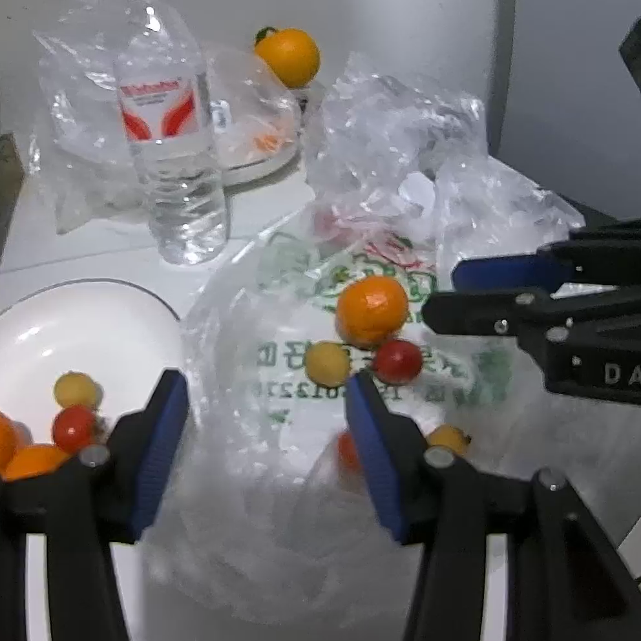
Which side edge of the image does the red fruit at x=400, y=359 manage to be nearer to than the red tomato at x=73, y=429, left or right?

right

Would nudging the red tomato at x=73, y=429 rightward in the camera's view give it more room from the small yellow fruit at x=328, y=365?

no

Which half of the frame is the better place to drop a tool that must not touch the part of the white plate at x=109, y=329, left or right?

right

